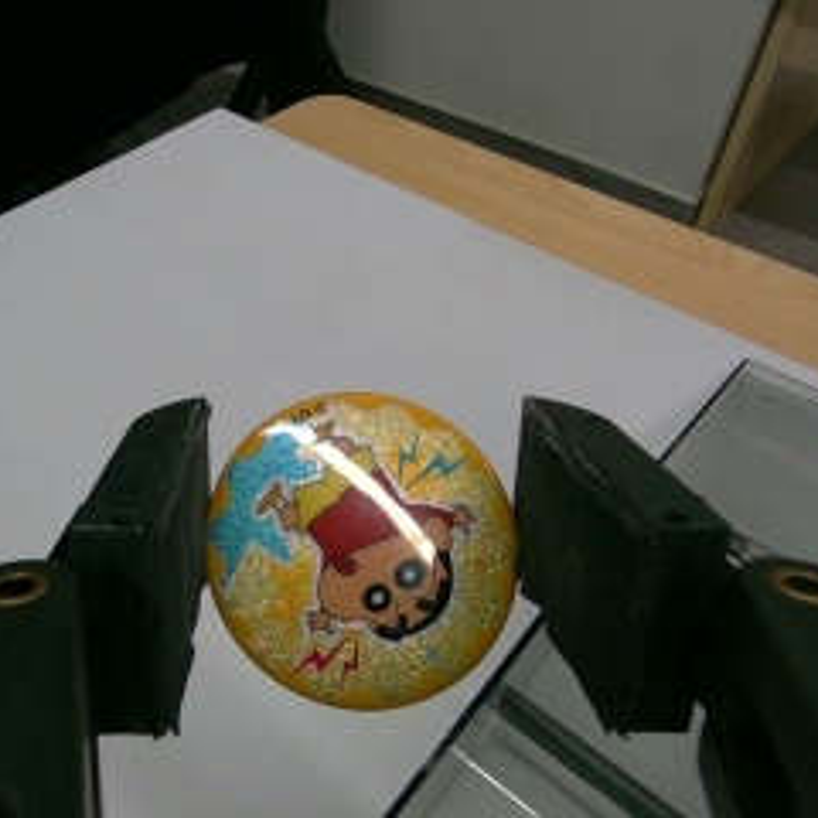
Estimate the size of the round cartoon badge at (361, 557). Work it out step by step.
Actual size ≈ 3.8 cm
Edges: (361, 393), (361, 707)
Size in pixels = 707 − 393 = 314 px
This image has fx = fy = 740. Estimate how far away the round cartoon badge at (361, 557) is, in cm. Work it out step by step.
Distance = focal length × actual size / size in pixels = 740 × 3.8 / 314 = 9.0 cm
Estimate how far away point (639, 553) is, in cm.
6.7
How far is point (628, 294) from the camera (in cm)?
33.4
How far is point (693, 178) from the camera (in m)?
1.311
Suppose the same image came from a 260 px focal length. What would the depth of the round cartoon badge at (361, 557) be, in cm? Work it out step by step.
Distance = focal length × actual size / size in pixels = 260 × 3.8 / 314 = 3.1 cm
